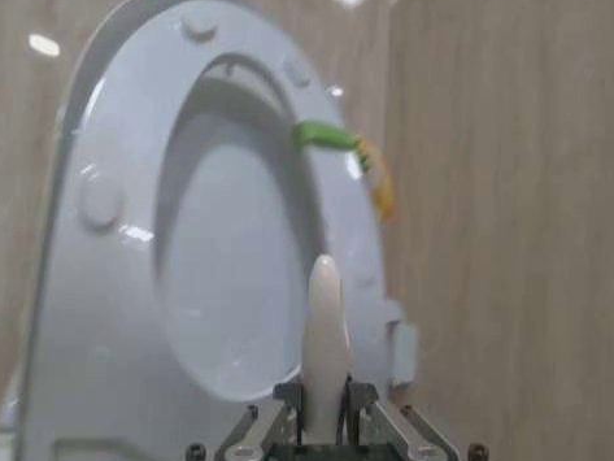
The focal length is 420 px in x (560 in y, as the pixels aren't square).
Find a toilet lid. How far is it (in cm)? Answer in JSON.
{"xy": [126, 374], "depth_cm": 38.2}
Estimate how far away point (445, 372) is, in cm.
82.1
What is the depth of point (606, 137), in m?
0.620
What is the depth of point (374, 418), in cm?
16.6
